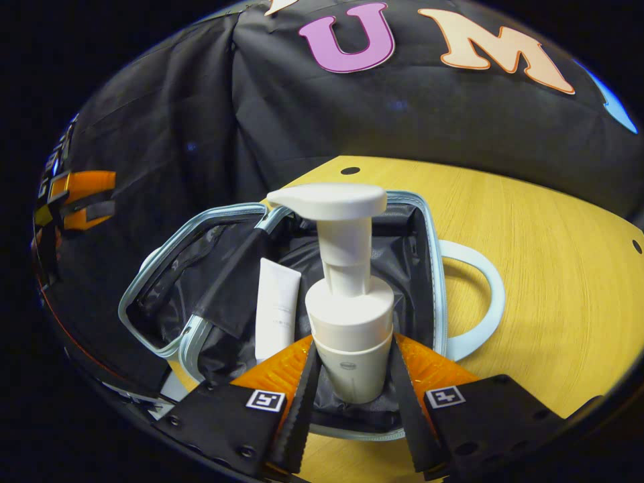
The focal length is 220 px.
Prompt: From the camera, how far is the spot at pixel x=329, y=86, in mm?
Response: 508 millimetres.

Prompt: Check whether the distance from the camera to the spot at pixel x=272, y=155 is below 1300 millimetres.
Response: Yes.

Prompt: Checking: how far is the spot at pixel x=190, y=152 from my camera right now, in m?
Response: 0.657 metres.

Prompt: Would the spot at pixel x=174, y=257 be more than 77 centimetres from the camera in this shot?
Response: No.

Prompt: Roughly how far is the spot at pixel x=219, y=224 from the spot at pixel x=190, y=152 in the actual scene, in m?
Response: 0.533 metres.

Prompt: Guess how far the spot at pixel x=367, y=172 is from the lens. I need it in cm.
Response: 56.1 centimetres.

